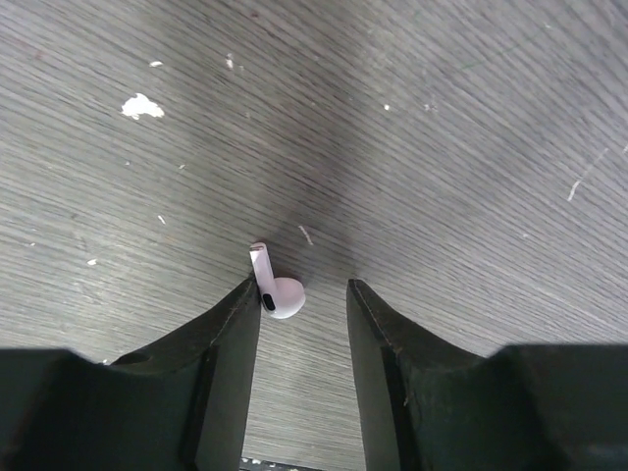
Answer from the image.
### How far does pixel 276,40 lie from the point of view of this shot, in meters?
about 0.095 m

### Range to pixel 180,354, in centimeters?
about 7.4 cm

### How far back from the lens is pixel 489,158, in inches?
about 4.8 in

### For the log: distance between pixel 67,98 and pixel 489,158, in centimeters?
about 12.3 cm

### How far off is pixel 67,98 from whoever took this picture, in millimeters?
about 100 mm

